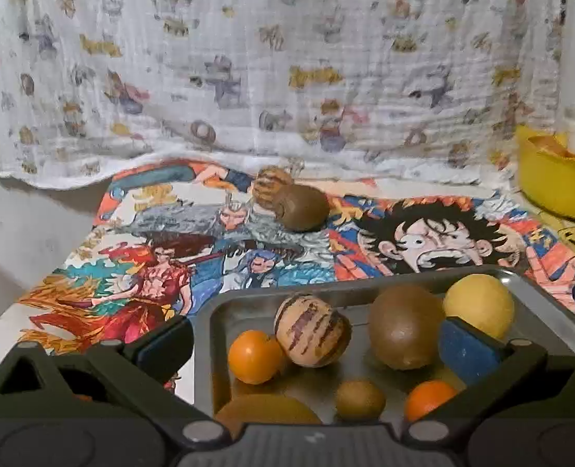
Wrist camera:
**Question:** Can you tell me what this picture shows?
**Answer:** A robot gripper is held over a grey tray of round, fruit-like items, with colourful cartoon-print cloths behind it.

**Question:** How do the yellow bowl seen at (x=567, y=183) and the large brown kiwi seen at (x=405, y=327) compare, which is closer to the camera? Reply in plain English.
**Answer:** Of the yellow bowl seen at (x=567, y=183) and the large brown kiwi seen at (x=405, y=327), the one in front from the camera's view is the large brown kiwi.

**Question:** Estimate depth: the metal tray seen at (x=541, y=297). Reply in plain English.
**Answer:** From the look of it, the metal tray seen at (x=541, y=297) is 29.1 centimetres from the camera.

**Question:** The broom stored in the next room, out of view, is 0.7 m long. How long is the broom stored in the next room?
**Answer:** 0.7 m

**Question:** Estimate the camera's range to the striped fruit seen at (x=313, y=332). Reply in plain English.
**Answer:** The distance from the camera to the striped fruit seen at (x=313, y=332) is 23.2 centimetres.

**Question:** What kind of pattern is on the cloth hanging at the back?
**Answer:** Small scattered cartoon-like figures

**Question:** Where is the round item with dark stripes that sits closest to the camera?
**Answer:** It is in the grey tray, next to a small orange fruit.

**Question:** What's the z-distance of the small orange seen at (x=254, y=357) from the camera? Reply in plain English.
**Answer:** Relative to the camera, the small orange seen at (x=254, y=357) sits at a depth of 22.4 centimetres.

